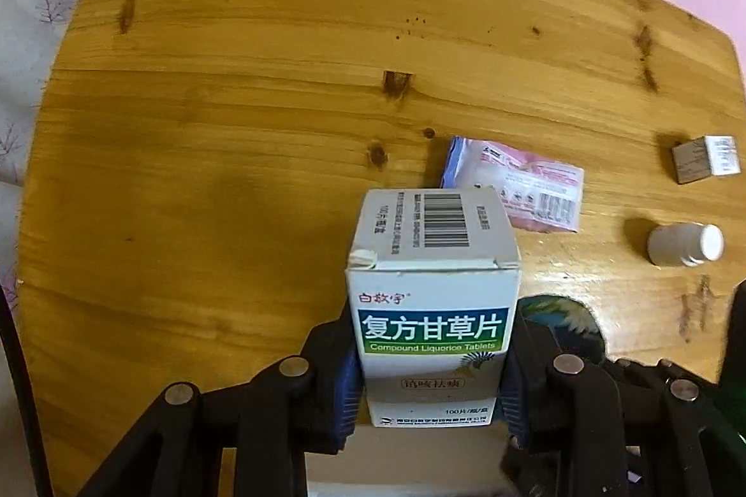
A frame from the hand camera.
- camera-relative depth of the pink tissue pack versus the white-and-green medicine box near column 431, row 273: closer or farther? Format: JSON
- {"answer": "farther"}
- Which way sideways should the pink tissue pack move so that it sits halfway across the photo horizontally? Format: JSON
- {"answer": "left"}
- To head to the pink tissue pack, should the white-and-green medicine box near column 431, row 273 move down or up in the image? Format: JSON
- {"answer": "up"}
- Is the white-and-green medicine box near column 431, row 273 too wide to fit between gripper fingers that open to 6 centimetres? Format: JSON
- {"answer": false}
